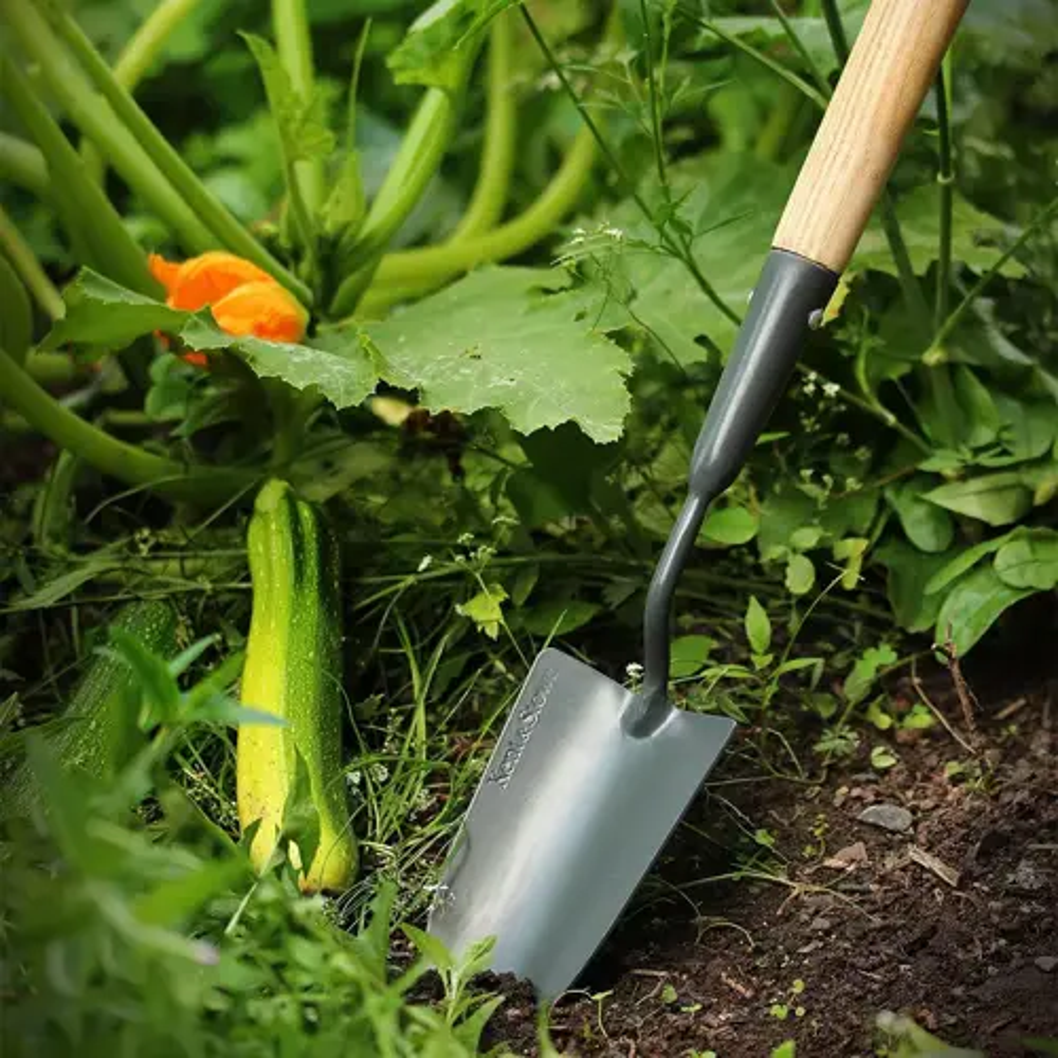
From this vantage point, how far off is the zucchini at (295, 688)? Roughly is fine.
Roughly 1.1 metres
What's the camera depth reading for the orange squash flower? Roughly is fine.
Roughly 1.2 metres
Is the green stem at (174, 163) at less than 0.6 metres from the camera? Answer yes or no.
No
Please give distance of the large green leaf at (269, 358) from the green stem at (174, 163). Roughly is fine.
Roughly 0.2 metres
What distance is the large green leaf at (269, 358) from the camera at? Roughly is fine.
Roughly 1.1 metres
